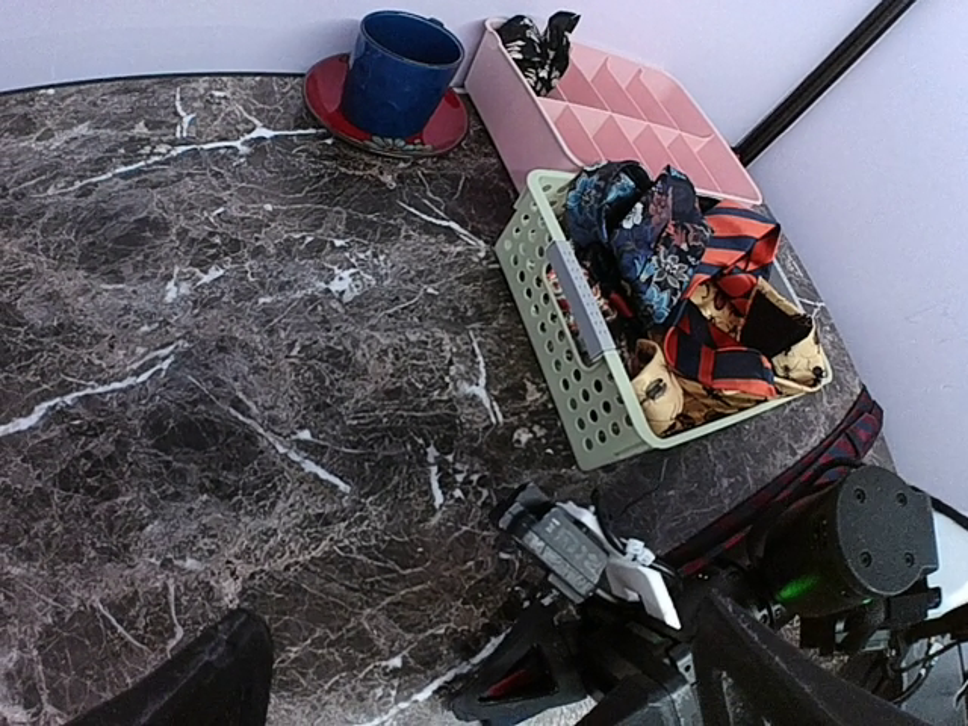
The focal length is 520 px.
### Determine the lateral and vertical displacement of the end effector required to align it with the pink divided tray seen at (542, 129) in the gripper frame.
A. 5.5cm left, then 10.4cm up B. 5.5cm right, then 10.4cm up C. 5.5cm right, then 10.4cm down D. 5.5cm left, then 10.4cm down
B

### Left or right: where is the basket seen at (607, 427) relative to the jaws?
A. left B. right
B

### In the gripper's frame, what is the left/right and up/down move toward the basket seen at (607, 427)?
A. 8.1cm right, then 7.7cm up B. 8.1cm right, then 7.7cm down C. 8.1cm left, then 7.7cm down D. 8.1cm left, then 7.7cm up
B

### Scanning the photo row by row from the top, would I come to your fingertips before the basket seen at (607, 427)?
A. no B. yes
A

